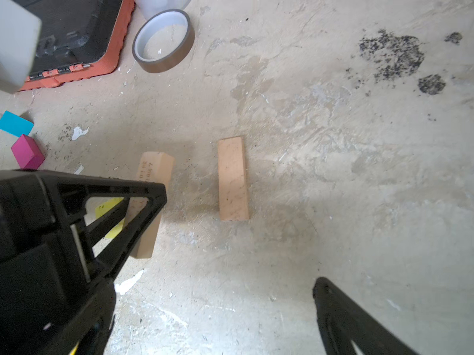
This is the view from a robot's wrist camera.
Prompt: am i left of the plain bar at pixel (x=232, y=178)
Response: Yes.

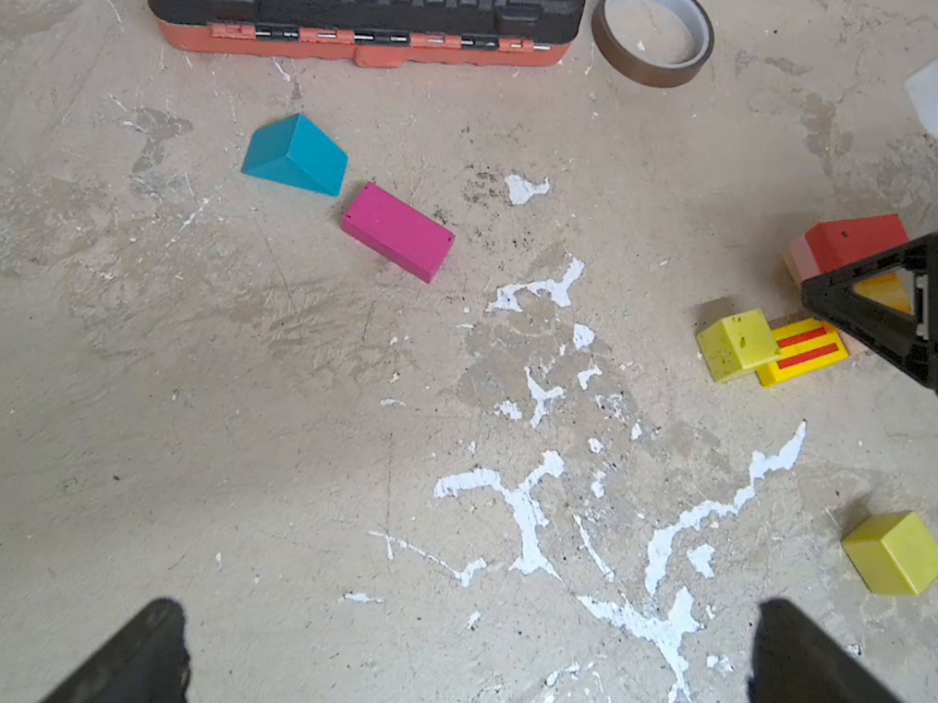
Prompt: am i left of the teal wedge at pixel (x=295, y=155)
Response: No.

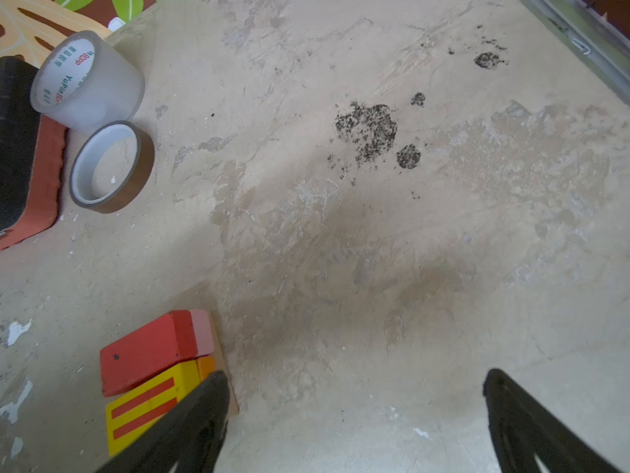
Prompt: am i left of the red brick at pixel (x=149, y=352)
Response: No.

